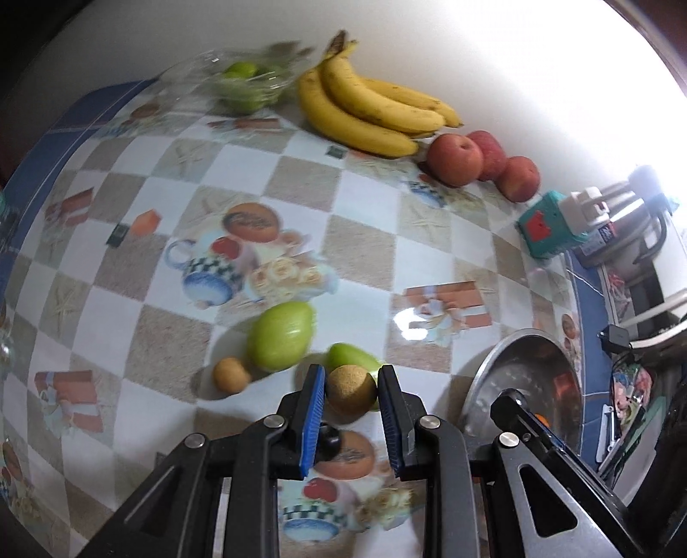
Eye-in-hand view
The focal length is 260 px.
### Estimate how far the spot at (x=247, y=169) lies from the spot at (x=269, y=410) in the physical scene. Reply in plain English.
The spot at (x=269, y=410) and the spot at (x=247, y=169) sit about 22.0 cm from each other.

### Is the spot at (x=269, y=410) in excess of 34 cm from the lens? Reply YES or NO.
NO

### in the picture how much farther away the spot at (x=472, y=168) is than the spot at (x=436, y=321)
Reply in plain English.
The depth gap between the spot at (x=436, y=321) and the farther spot at (x=472, y=168) is 3.6 cm.

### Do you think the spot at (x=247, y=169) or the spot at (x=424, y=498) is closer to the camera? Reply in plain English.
When the spot at (x=247, y=169) and the spot at (x=424, y=498) are compared by distance to the camera, the closer is the spot at (x=424, y=498).

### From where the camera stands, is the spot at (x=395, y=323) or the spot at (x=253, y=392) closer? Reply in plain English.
Depth-wise, of the spot at (x=395, y=323) and the spot at (x=253, y=392), the nearer is the spot at (x=253, y=392).

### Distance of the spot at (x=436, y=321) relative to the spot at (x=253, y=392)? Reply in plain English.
The distance from the spot at (x=253, y=392) to the spot at (x=436, y=321) is 16.6 cm.

